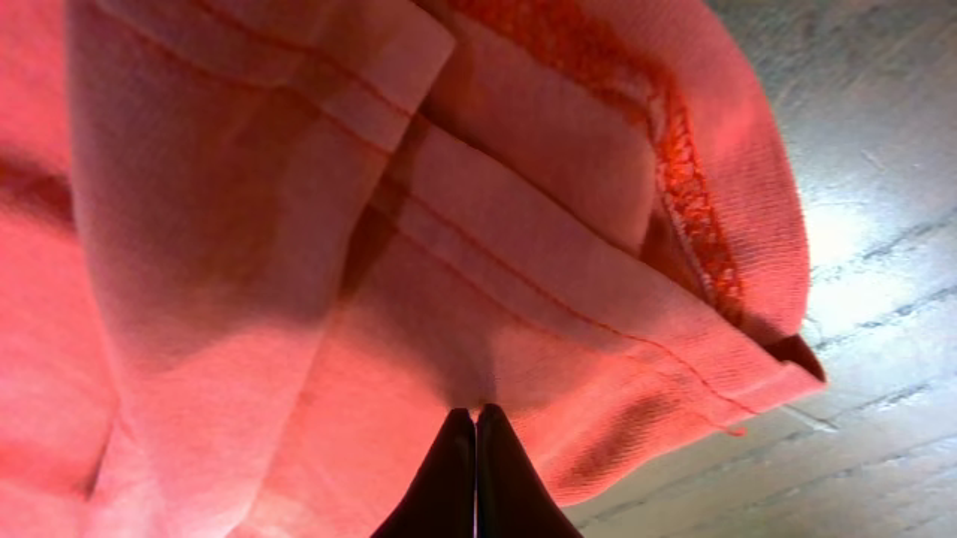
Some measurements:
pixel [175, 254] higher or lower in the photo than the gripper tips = higher
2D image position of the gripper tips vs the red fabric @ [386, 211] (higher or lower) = lower
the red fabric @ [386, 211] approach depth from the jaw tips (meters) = 0.012
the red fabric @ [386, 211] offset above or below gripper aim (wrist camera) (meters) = 0.044 up
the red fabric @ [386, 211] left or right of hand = left
